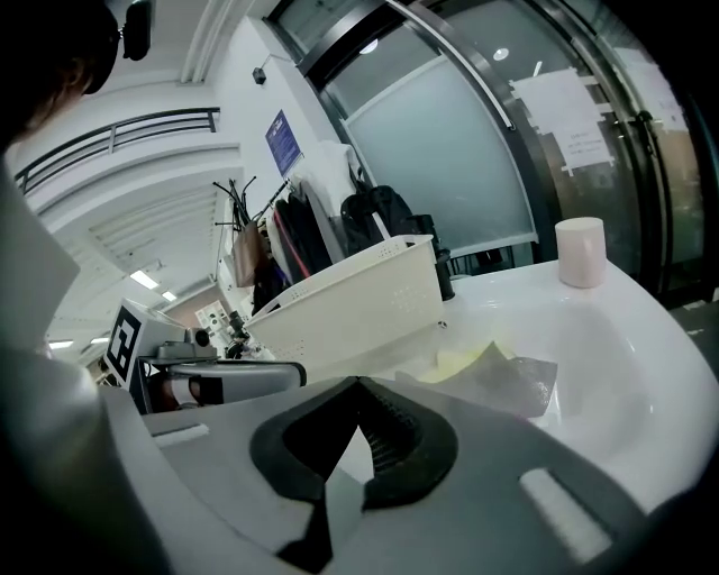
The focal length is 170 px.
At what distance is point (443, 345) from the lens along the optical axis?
0.323 m

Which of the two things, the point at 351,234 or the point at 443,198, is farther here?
the point at 443,198

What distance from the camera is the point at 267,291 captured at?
87.0cm

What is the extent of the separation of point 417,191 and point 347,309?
1.102 metres

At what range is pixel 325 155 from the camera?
71.5cm

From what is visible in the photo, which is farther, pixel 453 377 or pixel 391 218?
pixel 391 218

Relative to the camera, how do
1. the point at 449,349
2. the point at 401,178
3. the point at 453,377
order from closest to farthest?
1. the point at 453,377
2. the point at 449,349
3. the point at 401,178

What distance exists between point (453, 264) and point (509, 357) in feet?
6.018

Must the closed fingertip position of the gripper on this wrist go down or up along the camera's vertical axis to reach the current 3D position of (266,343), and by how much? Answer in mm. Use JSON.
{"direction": "down", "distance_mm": 38}

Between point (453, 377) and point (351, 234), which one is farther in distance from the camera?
point (351, 234)

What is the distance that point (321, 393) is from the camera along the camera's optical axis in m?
0.080

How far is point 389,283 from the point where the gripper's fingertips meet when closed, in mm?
163

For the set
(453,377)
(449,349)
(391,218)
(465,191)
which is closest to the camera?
(453,377)

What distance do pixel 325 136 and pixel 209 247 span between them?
3.872 metres

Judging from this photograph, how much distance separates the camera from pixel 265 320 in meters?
0.256

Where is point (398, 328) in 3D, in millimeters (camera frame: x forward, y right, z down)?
(276, 65, 62)

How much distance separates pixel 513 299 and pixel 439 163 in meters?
1.036

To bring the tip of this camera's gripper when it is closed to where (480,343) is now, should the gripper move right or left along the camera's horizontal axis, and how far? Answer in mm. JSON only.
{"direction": "right", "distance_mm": 227}

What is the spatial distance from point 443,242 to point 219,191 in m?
2.886

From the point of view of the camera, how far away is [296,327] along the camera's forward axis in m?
0.262

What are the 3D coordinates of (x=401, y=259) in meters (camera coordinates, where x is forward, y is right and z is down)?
(0.236, 0.060, -0.045)

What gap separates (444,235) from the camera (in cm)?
104.3

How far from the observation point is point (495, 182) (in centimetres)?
72.0

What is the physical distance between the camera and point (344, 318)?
262mm

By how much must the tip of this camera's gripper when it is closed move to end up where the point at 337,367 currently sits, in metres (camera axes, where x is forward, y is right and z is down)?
(0.195, -0.034, 0.090)

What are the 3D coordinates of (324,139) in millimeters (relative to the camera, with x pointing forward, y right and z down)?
(877, -230, -987)

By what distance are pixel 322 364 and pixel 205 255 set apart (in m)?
4.738
